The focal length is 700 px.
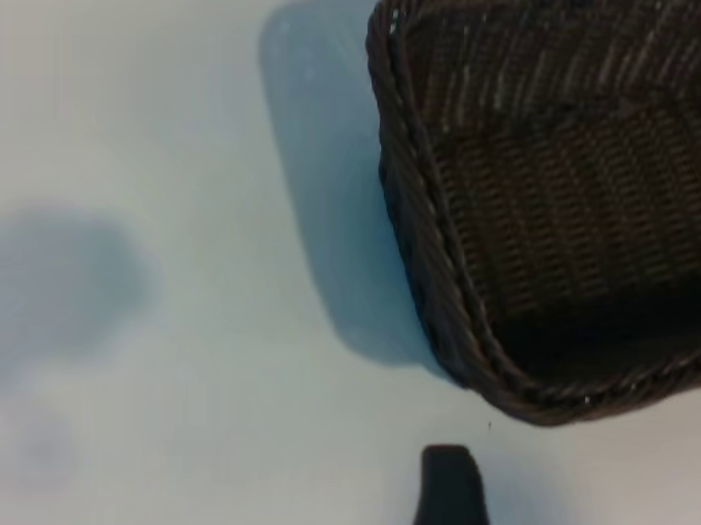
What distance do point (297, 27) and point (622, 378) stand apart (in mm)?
275

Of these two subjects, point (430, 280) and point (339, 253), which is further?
point (339, 253)

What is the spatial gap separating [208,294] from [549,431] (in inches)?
8.09

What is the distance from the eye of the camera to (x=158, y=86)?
39.7 cm

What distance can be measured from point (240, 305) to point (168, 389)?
58 millimetres

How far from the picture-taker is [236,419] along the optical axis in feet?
1.22

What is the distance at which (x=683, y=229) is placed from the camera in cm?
43.5

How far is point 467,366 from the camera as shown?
30.3 cm

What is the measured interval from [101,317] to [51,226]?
2.15 inches

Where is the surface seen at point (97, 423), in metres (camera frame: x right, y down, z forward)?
(-0.126, 0.081, 0.353)

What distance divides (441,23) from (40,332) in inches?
9.95

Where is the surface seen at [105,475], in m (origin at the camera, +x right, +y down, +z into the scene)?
(-0.121, 0.105, 0.349)

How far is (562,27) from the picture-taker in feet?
1.24

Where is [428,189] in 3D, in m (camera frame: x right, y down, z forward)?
(0.035, -0.033, 0.320)

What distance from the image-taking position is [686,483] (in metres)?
0.41

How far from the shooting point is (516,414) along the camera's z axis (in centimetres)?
28.9

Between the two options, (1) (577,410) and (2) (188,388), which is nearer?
(1) (577,410)

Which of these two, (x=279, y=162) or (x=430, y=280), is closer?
(x=430, y=280)

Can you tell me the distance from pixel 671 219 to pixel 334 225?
0.683 ft

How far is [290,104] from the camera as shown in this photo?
1.367 ft

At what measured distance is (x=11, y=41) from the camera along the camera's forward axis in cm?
38.0
